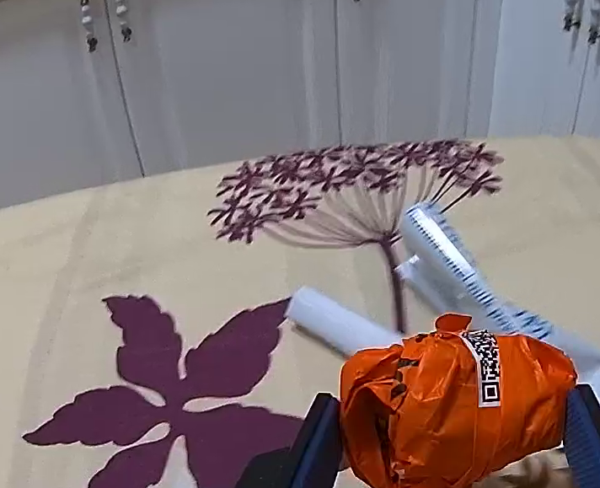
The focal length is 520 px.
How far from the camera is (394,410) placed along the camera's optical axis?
101 mm

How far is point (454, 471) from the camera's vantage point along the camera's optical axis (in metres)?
0.099

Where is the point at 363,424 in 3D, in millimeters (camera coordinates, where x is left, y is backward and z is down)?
(-13, -109, 40)

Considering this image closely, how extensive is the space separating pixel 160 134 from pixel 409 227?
93.4 centimetres

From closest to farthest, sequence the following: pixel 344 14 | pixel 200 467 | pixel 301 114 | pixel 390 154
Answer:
pixel 200 467
pixel 390 154
pixel 344 14
pixel 301 114

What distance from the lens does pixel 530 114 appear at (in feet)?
3.087

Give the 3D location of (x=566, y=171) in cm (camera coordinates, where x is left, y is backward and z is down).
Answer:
(-15.6, -27.6, -4.6)

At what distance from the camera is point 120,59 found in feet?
3.030

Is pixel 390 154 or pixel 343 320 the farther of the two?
pixel 390 154

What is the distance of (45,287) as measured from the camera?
0.858 feet

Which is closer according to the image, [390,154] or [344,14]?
[390,154]

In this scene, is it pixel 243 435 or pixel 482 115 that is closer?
pixel 243 435

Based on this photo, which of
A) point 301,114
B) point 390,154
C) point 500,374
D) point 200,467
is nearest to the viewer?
point 500,374

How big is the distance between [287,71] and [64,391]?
896 mm

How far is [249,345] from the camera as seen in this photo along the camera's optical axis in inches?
8.30

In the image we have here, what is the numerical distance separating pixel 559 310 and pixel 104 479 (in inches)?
7.74

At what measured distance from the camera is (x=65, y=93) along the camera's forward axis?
940 millimetres

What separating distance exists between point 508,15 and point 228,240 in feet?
3.040

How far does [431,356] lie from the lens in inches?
4.03

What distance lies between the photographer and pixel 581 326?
187 mm

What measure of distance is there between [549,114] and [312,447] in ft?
3.084

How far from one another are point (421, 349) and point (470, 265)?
0.270ft

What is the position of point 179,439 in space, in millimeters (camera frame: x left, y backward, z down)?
(48, -180, 70)
